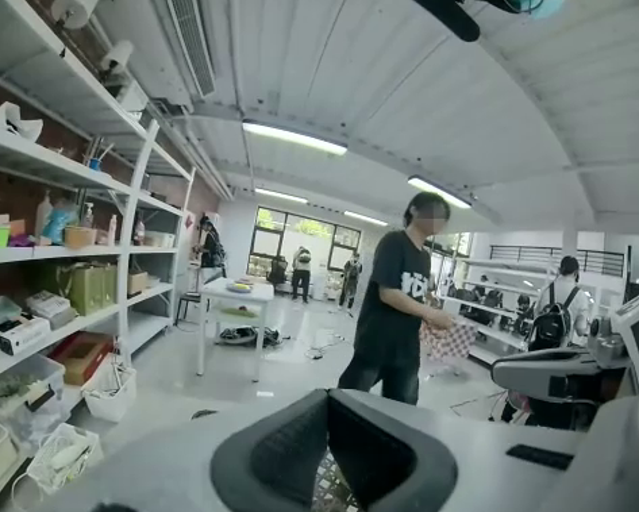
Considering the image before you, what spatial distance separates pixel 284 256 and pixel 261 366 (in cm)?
339.5

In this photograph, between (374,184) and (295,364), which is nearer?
(295,364)

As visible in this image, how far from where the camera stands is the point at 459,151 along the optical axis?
7.504ft

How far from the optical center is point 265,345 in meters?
2.361

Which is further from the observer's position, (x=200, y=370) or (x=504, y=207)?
(x=504, y=207)

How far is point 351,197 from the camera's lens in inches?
192.01

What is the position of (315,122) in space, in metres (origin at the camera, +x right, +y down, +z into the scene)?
(-0.058, -1.760, 2.532)

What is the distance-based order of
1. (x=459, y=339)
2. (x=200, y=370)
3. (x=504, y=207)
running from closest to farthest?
(x=200, y=370) < (x=459, y=339) < (x=504, y=207)

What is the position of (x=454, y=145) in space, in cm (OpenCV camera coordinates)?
(165.3, -144.5, 220.6)

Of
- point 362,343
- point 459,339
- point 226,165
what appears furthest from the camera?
point 226,165

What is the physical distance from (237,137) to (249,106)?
3.177 ft

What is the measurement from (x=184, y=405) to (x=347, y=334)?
279.6 centimetres

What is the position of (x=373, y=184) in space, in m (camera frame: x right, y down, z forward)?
(1.077, -1.471, 4.076)

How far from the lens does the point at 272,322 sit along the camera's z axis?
3318mm

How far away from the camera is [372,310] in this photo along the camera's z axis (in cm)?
97.9

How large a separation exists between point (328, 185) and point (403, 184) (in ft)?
5.642

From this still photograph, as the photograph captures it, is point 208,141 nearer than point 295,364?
No

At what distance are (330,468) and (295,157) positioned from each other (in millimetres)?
4074

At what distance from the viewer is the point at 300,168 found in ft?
13.418

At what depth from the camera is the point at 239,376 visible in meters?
1.609

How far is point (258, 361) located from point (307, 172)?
147.44 inches

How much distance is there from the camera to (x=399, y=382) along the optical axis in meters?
0.928

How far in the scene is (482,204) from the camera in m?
3.338
